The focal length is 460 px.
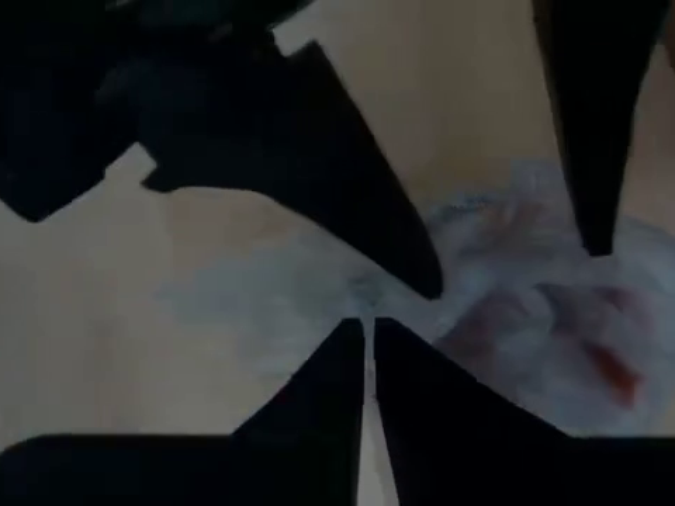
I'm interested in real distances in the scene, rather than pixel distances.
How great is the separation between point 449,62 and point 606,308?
0.159m

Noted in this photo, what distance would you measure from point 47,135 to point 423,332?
0.203 metres

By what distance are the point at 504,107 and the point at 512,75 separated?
0.74 inches

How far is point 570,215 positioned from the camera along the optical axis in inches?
9.84

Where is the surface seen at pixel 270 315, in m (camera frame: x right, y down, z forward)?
(-0.038, 0.035, 0.255)

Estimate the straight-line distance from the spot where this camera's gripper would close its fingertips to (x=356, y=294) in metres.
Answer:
0.144

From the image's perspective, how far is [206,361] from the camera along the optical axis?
25.4cm

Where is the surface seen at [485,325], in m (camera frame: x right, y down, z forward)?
(0.080, 0.039, 0.248)

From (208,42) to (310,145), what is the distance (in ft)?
0.092

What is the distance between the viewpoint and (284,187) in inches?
4.14

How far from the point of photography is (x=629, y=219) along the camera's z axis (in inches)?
9.76

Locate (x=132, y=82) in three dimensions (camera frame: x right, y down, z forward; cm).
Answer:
(-4.1, -3.5, 9.1)

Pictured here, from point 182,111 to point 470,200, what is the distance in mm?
191

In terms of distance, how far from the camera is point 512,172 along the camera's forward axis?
25.3 centimetres

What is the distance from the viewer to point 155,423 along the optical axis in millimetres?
253

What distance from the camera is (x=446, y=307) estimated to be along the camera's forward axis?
0.250 meters

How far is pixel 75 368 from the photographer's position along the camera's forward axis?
0.258 metres

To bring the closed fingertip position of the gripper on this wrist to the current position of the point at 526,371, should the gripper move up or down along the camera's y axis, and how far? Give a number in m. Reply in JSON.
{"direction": "down", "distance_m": 0.044}

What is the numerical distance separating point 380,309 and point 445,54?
0.148 metres

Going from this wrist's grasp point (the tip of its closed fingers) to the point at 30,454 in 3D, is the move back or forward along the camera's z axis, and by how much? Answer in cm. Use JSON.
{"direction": "back", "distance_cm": 7.8}

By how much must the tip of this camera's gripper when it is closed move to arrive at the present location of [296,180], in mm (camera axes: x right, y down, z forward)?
(-16, -35, -6)

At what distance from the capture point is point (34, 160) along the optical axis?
9.6 centimetres
